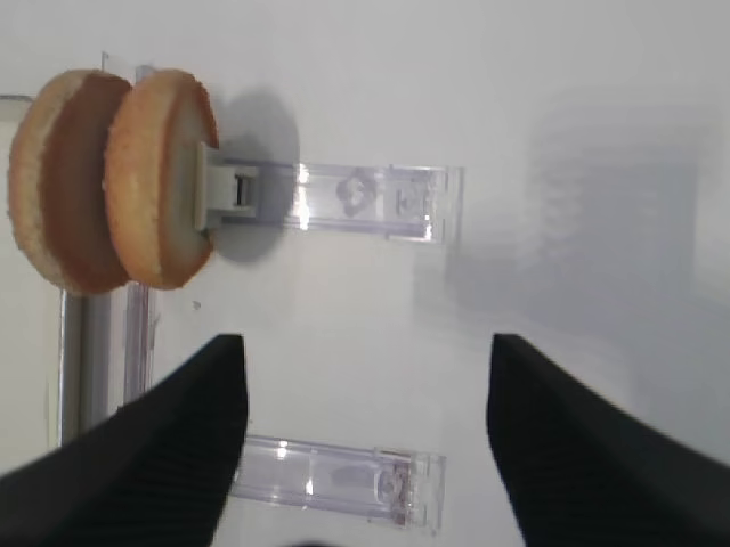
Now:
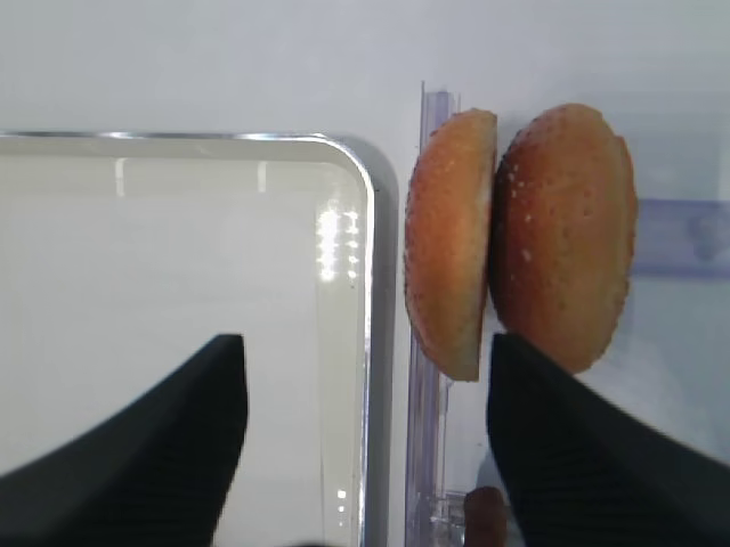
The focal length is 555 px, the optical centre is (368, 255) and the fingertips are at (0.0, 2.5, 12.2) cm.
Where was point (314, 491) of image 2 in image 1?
[40, 418]
